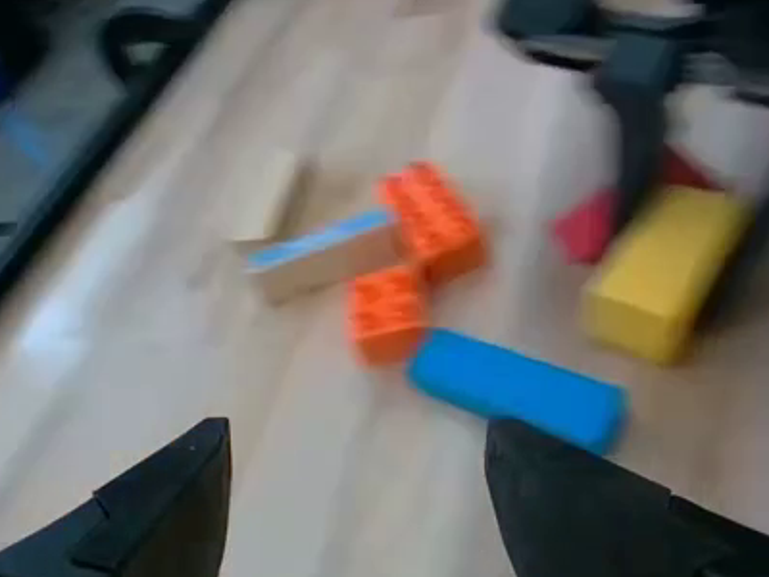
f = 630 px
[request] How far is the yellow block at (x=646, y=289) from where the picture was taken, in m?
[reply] About 0.215 m
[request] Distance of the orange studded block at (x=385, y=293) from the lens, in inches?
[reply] About 10.7 in
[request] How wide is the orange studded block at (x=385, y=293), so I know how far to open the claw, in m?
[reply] About 0.033 m
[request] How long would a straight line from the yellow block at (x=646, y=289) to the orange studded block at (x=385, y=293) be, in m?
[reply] About 0.101 m
